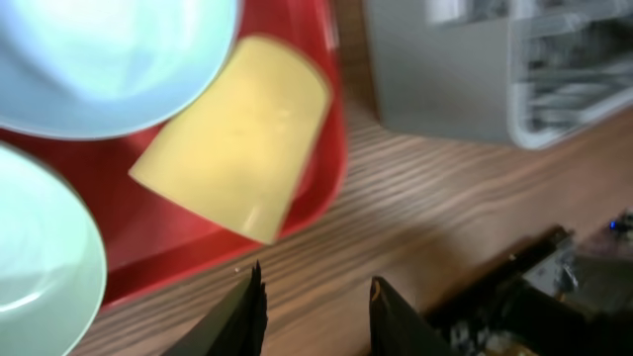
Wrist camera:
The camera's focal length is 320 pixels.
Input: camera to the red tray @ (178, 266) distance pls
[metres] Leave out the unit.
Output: 0.188
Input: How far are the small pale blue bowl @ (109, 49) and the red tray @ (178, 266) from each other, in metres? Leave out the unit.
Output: 0.120
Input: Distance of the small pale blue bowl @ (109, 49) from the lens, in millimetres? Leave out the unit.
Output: 153
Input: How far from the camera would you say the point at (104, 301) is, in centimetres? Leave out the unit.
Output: 17.2
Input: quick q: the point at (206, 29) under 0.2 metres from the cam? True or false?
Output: True
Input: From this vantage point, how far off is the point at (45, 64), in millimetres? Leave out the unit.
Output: 142
